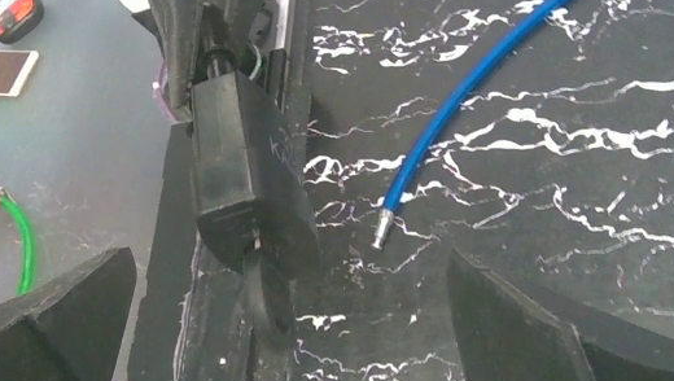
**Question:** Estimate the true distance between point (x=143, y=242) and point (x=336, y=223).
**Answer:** Around 20.1 centimeters.

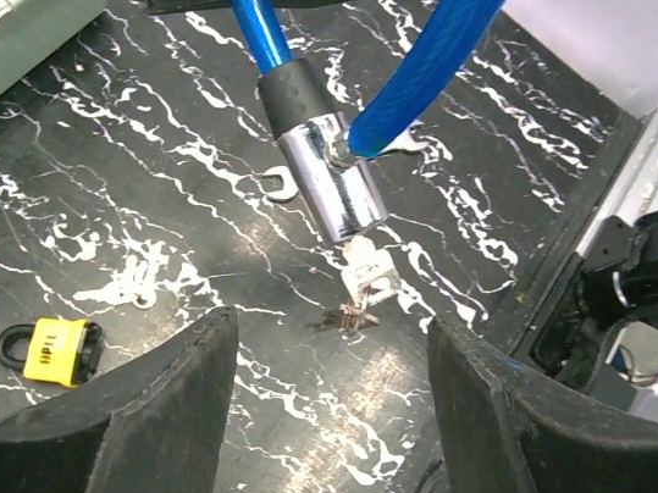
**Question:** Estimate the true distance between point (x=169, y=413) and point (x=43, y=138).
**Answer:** Around 44.0 centimeters.

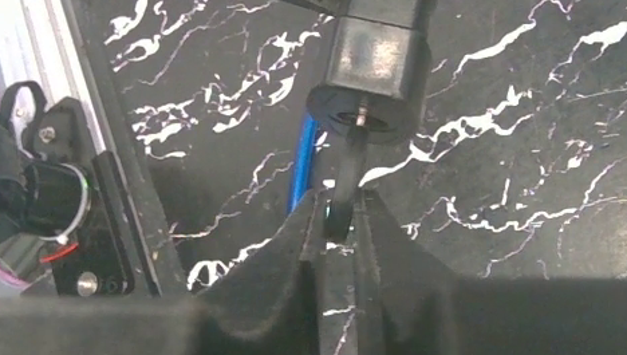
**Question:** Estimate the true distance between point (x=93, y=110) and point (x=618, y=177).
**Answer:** Around 43.5 centimeters.

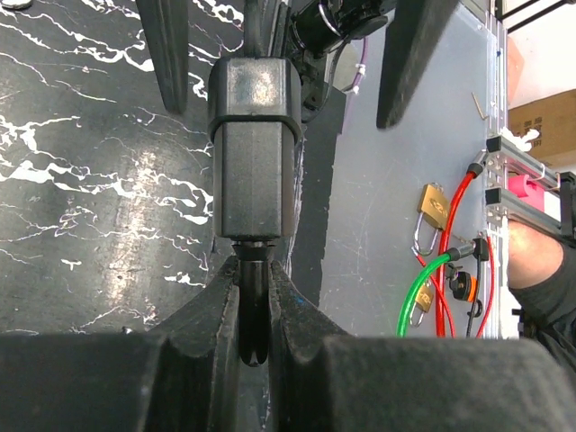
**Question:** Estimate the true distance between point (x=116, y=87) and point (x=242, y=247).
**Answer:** Around 33.6 centimeters.

